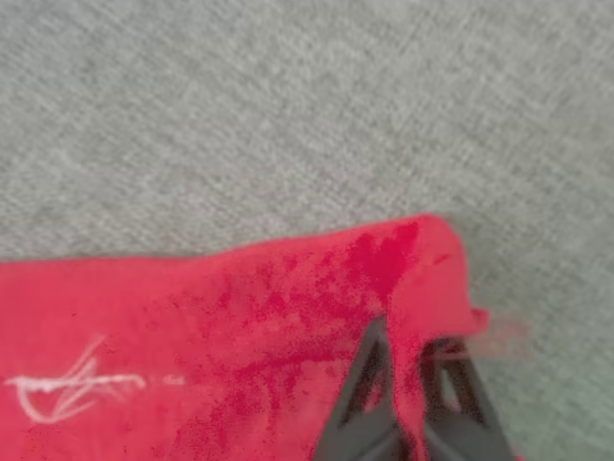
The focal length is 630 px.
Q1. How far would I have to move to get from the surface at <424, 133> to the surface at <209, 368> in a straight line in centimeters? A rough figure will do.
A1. 5 cm.

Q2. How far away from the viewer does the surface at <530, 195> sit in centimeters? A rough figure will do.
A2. 10 cm.

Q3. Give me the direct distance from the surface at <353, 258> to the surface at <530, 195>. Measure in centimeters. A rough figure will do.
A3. 3 cm.

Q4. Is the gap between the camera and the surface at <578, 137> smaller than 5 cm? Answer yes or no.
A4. No.

